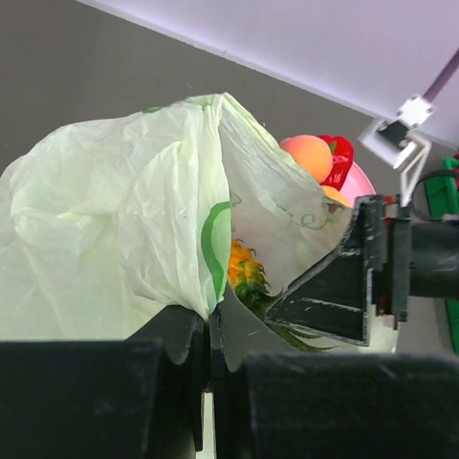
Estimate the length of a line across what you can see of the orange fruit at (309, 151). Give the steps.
Physical span ≈ 6.7 cm
Opposite edges: (294, 136), (330, 170)
Span in the image = √((330 - 294)² + (170 - 136)²) = 50 px
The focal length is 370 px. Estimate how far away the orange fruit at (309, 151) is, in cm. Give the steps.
Distance from the camera = focal length · physical span / span in the image = 370 · 6.7 / 50 = 49.6 cm
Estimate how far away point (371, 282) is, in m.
0.248
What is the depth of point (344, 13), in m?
0.592
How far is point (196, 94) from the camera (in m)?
0.576
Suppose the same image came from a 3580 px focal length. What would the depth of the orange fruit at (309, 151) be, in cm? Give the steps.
Distance from the camera = focal length · physical span / span in the image = 3580 · 6.7 / 50 = 479.7 cm
